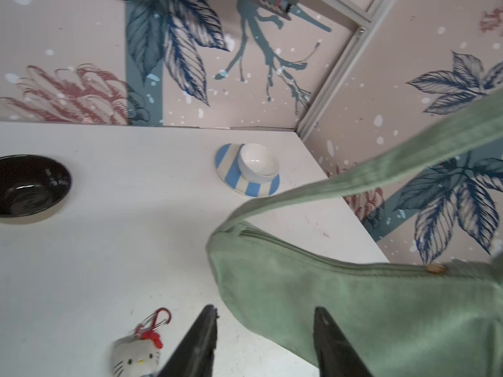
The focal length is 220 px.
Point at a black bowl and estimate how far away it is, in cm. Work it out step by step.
Pixel: (13, 186)
Endpoints: (13, 155), (20, 216)
Size in the image = √((20 − 13)² + (216 − 155)²) = 61 px
Physical size ≈ 9.2 cm
Depth = focal length × physical size ÷ size in the image = 220 × 9.2 ÷ 61 = 33.2 cm
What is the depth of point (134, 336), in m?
0.329
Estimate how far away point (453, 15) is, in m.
0.556
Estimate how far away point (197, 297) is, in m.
0.394
